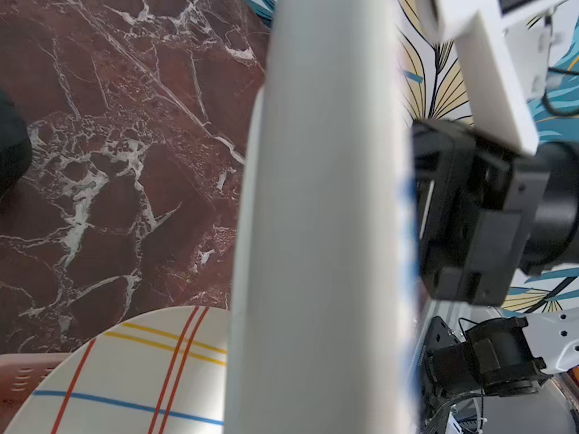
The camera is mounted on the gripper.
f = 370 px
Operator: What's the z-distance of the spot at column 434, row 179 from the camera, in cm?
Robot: 18.8 cm
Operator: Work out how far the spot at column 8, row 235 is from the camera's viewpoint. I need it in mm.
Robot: 295 mm
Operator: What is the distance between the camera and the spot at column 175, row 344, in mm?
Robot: 254 mm
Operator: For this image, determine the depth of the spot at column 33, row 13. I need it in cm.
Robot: 42.2 cm
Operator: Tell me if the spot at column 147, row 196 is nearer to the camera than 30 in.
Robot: yep
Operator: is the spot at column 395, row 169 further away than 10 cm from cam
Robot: nope
